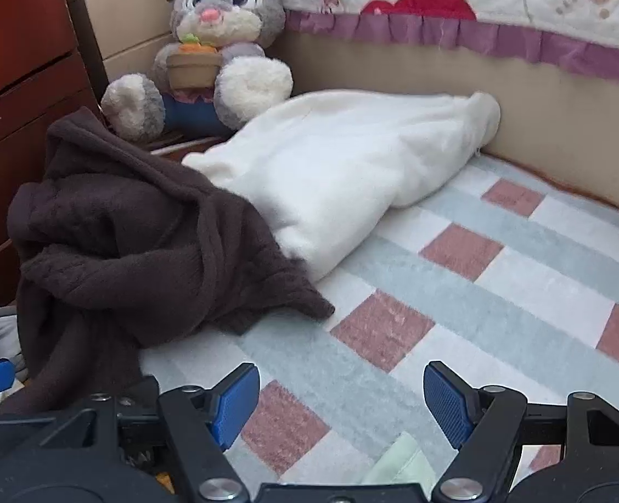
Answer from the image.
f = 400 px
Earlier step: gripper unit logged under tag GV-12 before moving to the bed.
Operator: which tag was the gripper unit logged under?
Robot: GV-12
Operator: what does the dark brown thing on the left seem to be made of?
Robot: soft fleecy fabric
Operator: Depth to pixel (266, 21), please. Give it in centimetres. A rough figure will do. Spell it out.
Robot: sixty-one centimetres
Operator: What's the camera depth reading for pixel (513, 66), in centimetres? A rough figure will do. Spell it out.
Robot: forty-three centimetres
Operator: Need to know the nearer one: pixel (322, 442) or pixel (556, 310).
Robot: pixel (322, 442)
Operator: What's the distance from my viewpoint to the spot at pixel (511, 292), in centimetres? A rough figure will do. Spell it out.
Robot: thirty-four centimetres
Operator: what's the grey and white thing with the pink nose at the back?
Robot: a plush toy
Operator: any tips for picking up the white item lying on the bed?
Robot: Pinch a raised fold and lift slowly so it doesn't drag the cloth underneath.
